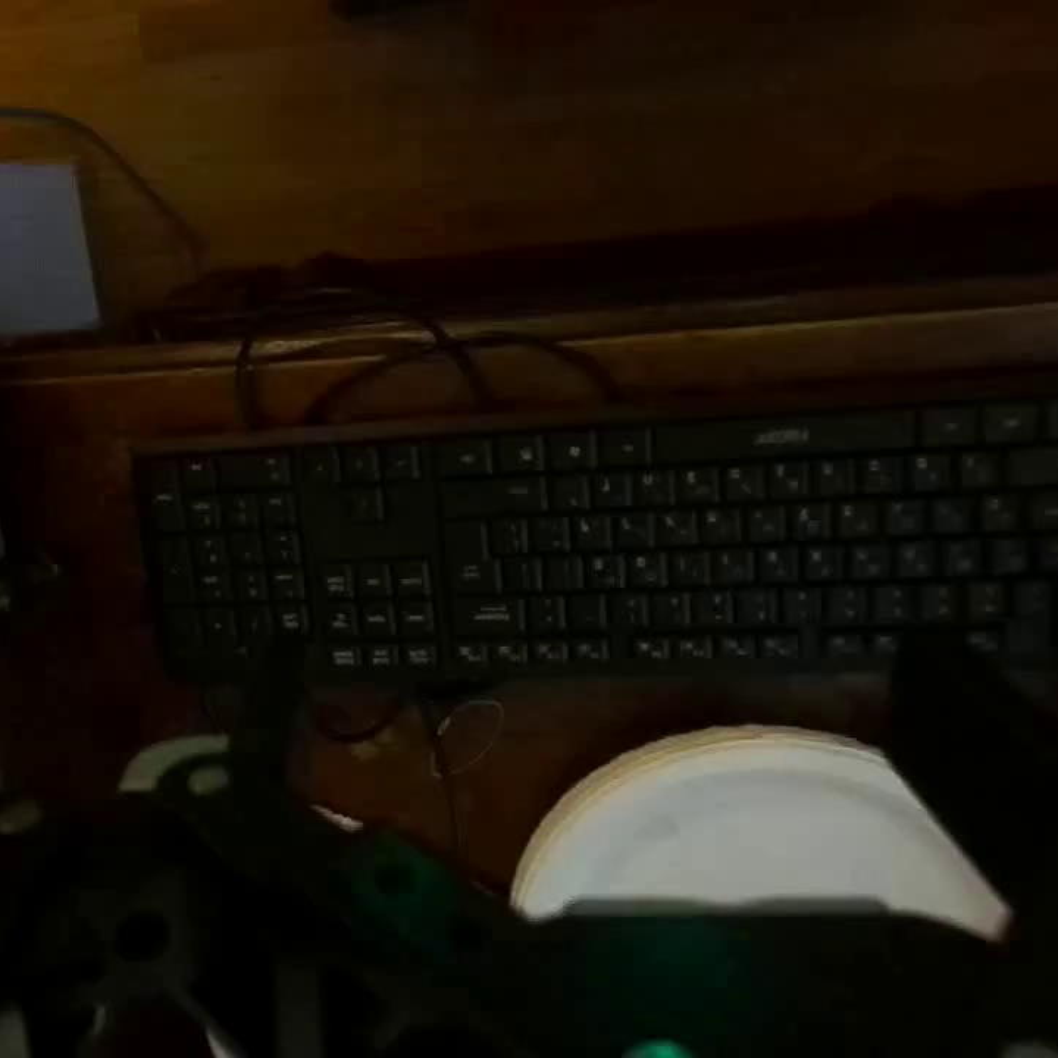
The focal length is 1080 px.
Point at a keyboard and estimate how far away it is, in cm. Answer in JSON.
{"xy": [741, 534], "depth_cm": 47.9}
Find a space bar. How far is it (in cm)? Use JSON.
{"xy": [877, 431], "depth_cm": 45.7}
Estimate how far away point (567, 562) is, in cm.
49.8
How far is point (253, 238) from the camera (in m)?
1.388
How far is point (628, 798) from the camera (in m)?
0.533
